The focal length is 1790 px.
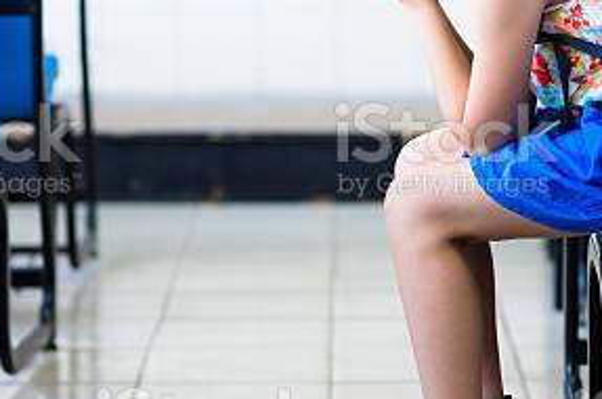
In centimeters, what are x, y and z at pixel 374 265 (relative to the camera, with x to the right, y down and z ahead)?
(17, 16, 422)

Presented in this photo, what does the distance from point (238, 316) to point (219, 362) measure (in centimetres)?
35

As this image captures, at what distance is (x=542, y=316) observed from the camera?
3.73 meters

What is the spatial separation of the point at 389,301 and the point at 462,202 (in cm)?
145

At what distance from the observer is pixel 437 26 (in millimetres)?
2529

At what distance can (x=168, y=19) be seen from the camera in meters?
4.92

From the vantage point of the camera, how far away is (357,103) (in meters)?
4.94

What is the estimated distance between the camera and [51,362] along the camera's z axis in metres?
3.48

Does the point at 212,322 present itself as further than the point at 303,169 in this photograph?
No

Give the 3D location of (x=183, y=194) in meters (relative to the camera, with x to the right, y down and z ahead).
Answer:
(-0.32, -0.01, 4.95)

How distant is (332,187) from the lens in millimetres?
4932

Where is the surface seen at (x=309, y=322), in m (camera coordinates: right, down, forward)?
(0.02, 0.25, 3.73)

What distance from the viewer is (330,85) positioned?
4958mm

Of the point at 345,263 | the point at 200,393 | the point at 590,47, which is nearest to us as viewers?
the point at 590,47

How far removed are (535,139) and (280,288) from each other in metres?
1.63

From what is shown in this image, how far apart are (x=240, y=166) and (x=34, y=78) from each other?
59.0 inches

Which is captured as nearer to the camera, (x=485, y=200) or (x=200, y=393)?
(x=485, y=200)

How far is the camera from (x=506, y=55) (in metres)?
2.37

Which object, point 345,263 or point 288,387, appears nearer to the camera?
point 288,387

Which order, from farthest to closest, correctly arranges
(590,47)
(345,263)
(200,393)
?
(345,263), (200,393), (590,47)

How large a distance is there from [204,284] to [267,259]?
0.27m

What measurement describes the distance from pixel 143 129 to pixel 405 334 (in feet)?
5.13

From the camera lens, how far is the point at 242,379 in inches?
131
